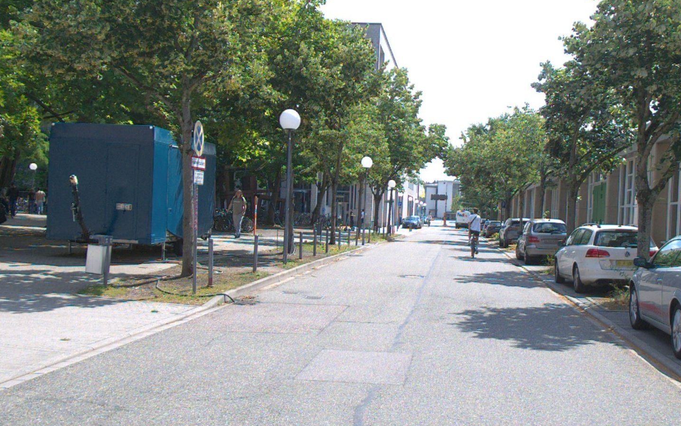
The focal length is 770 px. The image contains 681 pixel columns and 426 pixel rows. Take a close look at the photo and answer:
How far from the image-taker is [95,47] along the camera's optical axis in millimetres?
13387

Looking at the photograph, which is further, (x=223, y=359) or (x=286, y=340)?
(x=286, y=340)

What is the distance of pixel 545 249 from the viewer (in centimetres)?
2743

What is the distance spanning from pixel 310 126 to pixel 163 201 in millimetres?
8921

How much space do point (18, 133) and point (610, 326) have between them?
523 inches

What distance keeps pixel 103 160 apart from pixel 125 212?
1244 millimetres

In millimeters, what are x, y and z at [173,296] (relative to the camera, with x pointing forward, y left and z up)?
(13494, 2885, -1382)

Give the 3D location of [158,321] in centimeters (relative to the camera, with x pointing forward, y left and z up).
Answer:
(1095, 254, -146)

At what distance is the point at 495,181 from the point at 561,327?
1472 inches

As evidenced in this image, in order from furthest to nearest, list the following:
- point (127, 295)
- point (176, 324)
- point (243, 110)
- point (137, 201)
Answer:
point (243, 110)
point (137, 201)
point (127, 295)
point (176, 324)

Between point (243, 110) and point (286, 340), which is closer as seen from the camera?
point (286, 340)

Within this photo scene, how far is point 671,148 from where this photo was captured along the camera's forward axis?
1391 centimetres

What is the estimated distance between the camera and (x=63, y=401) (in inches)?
252

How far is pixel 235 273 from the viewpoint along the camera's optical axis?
56.1 ft

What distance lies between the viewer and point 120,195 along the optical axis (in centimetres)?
1790

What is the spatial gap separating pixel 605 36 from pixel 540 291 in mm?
6514

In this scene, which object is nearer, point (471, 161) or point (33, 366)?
point (33, 366)

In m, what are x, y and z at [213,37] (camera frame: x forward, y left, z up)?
(13.78, 2.25, 2.96)

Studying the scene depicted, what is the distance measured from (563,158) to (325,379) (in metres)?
19.1

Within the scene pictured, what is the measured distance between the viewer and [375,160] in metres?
42.0

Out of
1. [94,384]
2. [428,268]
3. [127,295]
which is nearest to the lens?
[94,384]

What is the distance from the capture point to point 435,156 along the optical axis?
51664mm

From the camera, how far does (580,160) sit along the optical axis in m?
23.4
